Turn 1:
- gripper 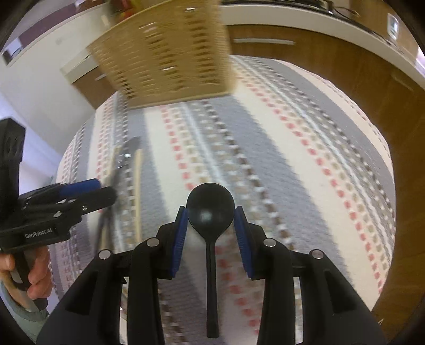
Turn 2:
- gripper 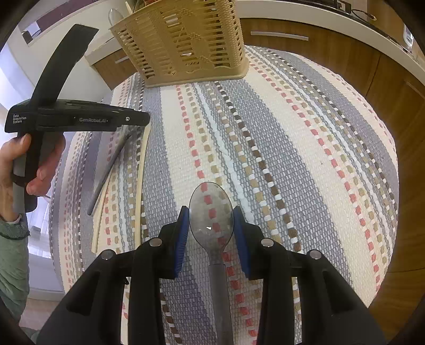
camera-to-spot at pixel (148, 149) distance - 185 mm
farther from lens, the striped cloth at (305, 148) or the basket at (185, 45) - the basket
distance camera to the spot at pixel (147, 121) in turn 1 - 216 mm
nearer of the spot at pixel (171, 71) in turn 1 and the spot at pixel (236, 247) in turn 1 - the spot at pixel (236, 247) in turn 1
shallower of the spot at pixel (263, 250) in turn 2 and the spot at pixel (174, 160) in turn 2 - the spot at pixel (263, 250) in turn 2
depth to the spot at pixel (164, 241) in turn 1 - 79 mm
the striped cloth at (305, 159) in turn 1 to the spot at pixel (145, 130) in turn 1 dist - 199 mm
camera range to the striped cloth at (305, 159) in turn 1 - 142 mm
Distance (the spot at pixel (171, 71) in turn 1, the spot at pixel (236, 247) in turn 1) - 207 mm
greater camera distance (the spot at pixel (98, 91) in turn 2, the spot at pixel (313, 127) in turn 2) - the spot at pixel (98, 91) in turn 2
